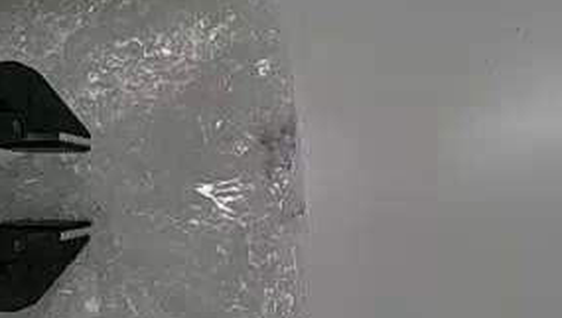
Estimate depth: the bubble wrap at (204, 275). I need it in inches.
Estimated at 6.4 in.

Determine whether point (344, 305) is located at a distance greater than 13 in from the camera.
no

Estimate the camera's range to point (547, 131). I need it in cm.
Approximately 26.4 cm.

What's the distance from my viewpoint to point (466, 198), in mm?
About 230 mm.

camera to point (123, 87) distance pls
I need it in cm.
Roughly 18.3 cm from the viewpoint.

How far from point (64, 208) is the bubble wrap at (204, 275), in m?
roughly 0.059 m

